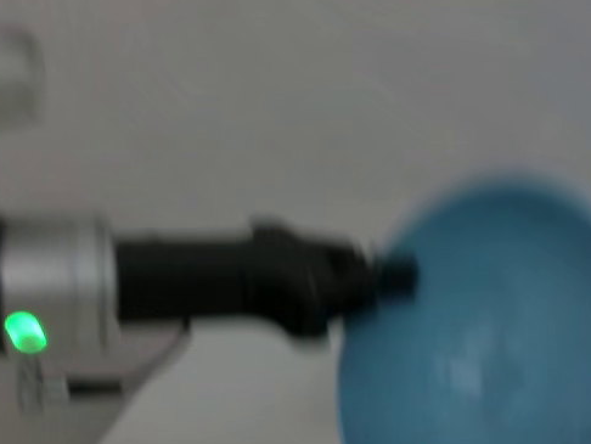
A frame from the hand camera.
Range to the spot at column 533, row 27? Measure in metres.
From the lens, the spot at column 533, row 27 is about 0.425 m away.
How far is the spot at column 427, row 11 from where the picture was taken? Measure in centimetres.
Relative to the camera, the spot at column 427, row 11 sits at a depth of 44.8 cm.
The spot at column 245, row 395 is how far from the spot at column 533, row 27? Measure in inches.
As the crow flies, the spot at column 533, row 27 to the spot at column 245, row 395 is 15.0 in.
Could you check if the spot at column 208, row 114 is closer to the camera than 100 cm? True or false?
true
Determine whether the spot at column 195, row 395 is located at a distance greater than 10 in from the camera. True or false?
true
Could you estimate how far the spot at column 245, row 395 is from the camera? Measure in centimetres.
The z-distance from the camera to the spot at column 245, row 395 is 63.8 cm.
